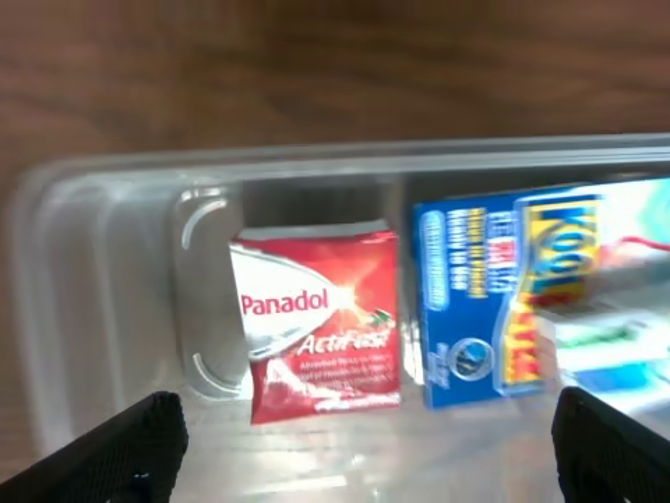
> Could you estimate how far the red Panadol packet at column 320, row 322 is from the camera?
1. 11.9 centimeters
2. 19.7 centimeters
2
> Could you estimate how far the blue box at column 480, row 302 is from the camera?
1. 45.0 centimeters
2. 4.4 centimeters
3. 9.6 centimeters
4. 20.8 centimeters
4
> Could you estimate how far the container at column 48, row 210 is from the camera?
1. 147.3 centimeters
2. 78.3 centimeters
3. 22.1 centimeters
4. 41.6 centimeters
3
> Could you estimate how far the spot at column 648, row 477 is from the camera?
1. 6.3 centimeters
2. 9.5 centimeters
1
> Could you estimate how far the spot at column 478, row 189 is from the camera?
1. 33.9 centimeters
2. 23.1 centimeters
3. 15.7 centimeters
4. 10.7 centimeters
2
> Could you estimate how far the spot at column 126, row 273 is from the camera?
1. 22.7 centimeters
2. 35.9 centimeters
1
